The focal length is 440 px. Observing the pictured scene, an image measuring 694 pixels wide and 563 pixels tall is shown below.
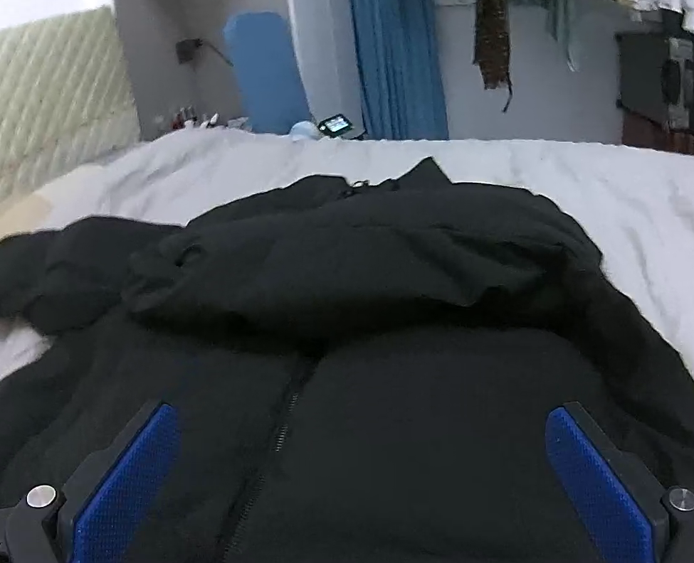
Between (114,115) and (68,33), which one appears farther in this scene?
(114,115)

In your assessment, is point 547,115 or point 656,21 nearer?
point 656,21

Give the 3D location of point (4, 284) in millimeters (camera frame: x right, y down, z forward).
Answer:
(-422, 5, 415)

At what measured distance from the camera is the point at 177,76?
141.2 cm

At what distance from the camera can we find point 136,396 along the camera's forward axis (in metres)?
0.298

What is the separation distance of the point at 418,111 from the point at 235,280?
2.014 m

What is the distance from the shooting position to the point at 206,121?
154.9 centimetres

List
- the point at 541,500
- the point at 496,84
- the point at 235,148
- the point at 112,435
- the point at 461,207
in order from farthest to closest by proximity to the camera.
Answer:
the point at 496,84, the point at 235,148, the point at 461,207, the point at 112,435, the point at 541,500

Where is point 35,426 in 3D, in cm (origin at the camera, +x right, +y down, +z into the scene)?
(-25.9, 12.0, 27.9)

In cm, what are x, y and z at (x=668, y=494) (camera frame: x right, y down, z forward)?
(6.3, 4.2, 6.1)

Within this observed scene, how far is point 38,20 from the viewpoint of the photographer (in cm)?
77.8

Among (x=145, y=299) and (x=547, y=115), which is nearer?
(x=145, y=299)

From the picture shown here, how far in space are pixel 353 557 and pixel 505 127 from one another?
2313 mm

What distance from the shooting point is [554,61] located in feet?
5.977

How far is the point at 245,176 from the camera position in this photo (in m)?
0.814

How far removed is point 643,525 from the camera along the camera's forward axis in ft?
0.185

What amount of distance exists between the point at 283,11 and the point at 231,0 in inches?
8.54

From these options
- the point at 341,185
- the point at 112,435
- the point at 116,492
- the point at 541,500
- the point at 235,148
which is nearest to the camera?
the point at 116,492

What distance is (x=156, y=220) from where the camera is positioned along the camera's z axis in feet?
2.249

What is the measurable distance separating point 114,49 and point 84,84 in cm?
17.2

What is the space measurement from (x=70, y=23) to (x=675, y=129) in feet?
7.094

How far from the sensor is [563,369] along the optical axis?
0.905 ft

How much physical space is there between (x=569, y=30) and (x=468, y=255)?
1.585 meters
